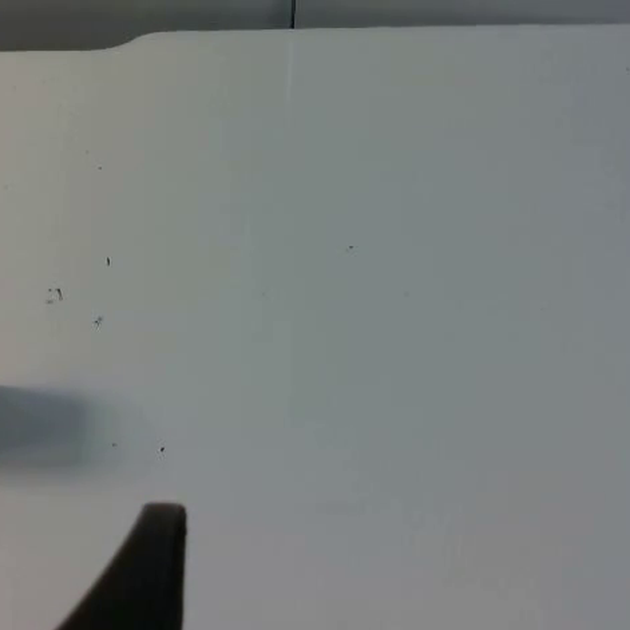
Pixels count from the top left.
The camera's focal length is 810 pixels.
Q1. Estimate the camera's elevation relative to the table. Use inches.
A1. The camera is at 15.3 inches.

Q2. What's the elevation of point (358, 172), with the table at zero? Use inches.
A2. Its height is 0.0 inches.

